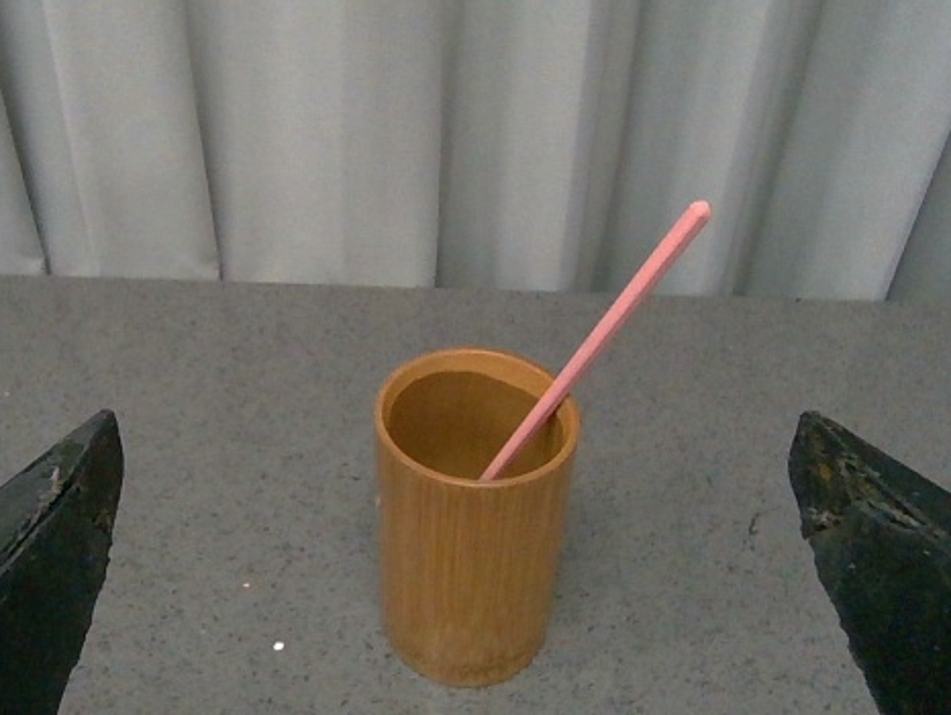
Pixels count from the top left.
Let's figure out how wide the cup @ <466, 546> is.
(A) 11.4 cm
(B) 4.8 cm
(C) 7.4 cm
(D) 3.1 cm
C
